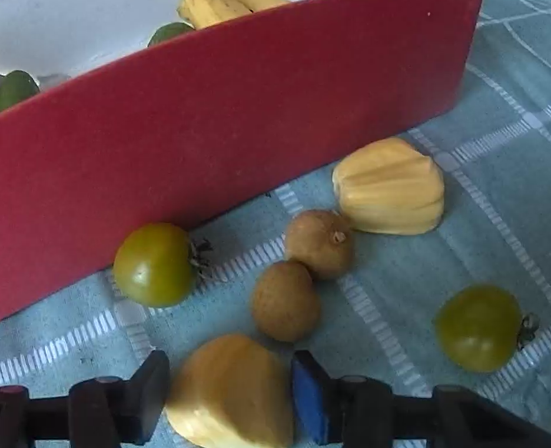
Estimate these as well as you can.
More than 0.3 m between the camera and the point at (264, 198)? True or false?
false
